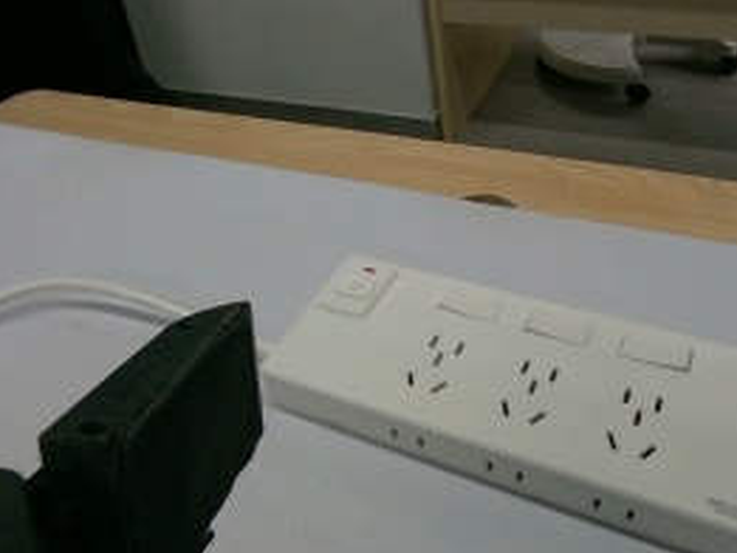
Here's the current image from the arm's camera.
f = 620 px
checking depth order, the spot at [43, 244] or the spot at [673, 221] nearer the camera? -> spot at [673, 221]
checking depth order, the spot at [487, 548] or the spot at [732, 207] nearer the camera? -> spot at [487, 548]
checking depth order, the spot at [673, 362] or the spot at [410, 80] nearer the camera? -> spot at [673, 362]
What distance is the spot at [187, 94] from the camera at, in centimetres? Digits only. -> 199.0
